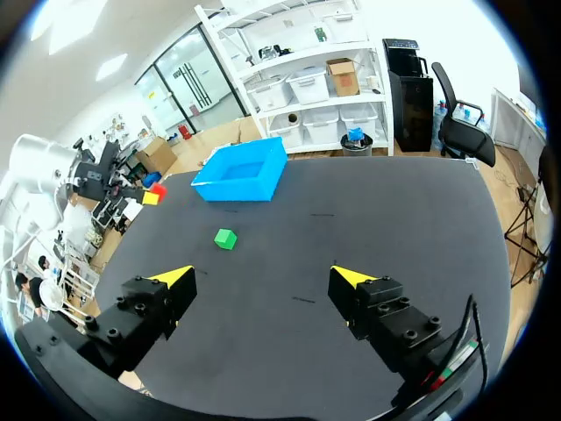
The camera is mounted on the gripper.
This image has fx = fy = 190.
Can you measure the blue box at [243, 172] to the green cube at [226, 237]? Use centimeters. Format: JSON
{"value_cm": 24.7}

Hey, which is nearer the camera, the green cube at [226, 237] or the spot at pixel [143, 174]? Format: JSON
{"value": "green cube at [226, 237]"}

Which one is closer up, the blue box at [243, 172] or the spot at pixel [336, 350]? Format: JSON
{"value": "spot at pixel [336, 350]"}

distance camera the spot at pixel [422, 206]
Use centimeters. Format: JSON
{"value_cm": 25.4}

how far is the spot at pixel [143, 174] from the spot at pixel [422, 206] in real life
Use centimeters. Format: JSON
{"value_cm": 444.0}

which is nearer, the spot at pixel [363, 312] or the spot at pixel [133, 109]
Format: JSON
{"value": "spot at pixel [363, 312]"}

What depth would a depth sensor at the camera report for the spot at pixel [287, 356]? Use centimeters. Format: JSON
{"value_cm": 19.2}

